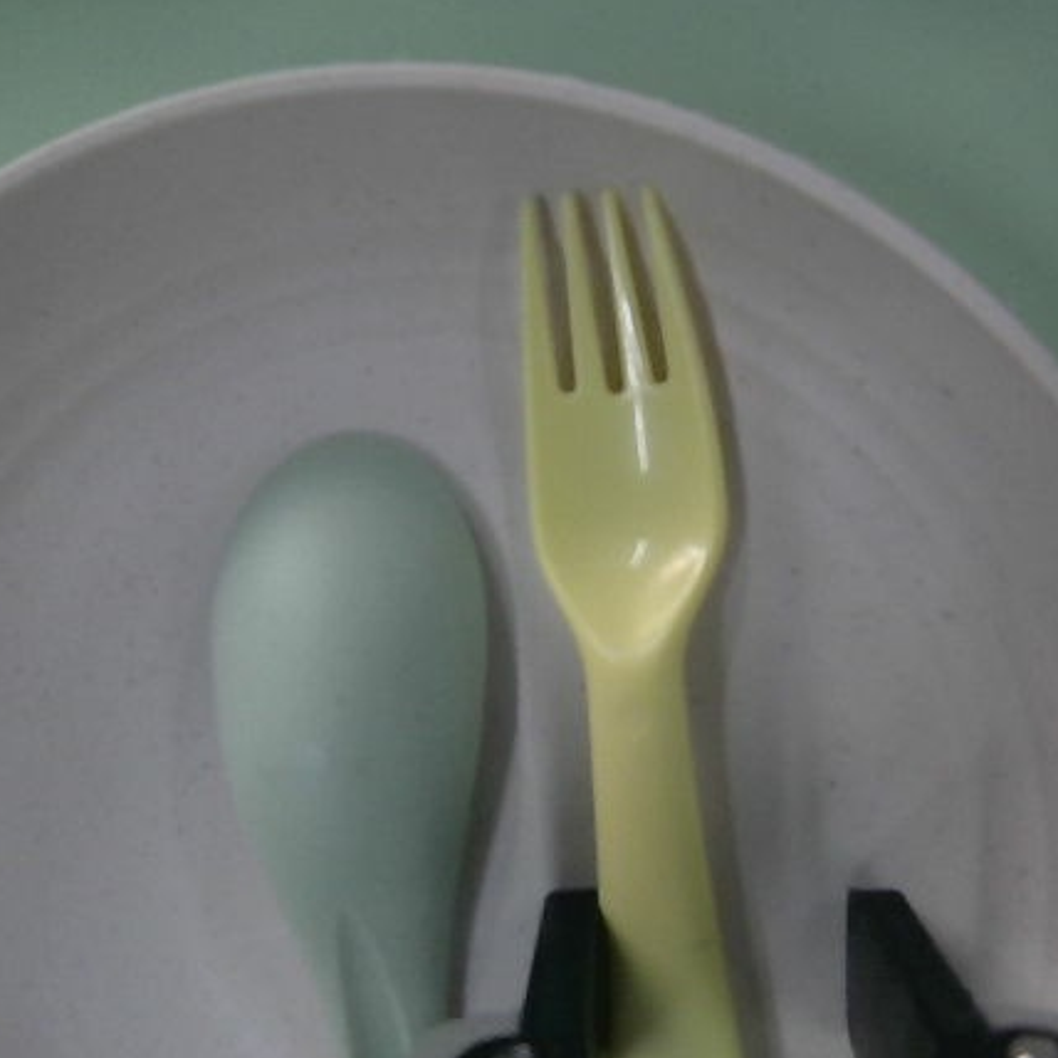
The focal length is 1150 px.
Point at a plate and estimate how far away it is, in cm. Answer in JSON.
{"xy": [965, 690], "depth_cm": 14.8}
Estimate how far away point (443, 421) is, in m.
0.152
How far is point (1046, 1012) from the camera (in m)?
0.142
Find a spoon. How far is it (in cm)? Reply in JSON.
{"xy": [349, 592], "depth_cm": 14.4}
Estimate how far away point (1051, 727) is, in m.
0.145
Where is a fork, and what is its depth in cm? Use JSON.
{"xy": [624, 438], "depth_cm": 14.6}
